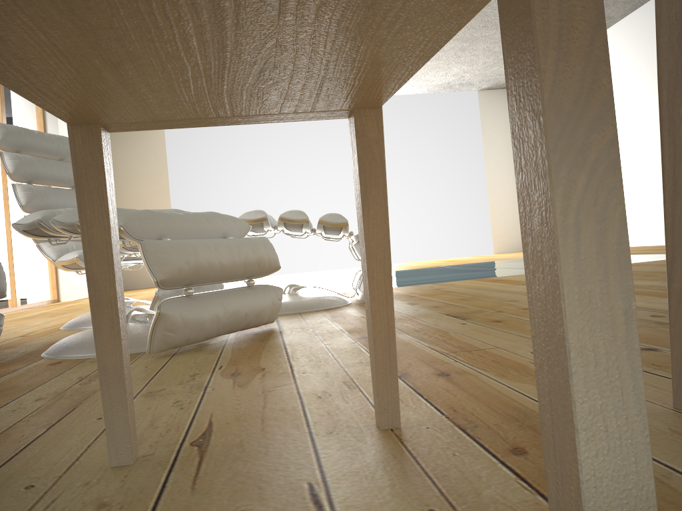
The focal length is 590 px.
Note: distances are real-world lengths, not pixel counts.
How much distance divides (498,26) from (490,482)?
637cm

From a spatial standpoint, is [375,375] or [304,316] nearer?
[375,375]

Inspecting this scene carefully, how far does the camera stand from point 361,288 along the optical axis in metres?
2.49

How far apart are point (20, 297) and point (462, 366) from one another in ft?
16.3

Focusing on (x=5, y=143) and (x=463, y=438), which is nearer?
(x=463, y=438)

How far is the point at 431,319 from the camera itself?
5.77 feet

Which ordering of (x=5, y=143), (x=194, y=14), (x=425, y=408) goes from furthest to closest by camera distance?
1. (x=5, y=143)
2. (x=425, y=408)
3. (x=194, y=14)

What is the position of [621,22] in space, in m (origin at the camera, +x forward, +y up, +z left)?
(6.36, 2.33, -3.02)

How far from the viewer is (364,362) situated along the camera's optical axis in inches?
46.5

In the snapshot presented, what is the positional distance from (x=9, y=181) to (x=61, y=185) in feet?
8.03

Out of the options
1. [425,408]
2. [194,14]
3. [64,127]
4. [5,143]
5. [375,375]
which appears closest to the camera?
[194,14]

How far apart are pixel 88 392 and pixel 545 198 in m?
1.07

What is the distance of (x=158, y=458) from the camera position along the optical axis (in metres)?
0.70

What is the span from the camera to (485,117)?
877cm

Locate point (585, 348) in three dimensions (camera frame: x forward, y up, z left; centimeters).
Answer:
(29, -6, -12)

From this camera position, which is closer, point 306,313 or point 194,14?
point 194,14

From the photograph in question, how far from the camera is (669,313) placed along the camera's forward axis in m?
0.70

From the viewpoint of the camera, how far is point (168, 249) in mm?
1514

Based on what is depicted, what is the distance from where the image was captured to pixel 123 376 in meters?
0.67

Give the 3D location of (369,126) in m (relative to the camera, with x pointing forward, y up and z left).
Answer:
(0.70, 0.13, -0.03)

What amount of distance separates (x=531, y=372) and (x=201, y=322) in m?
0.91

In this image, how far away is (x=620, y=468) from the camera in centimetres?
29

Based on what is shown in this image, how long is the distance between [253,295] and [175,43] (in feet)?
4.63
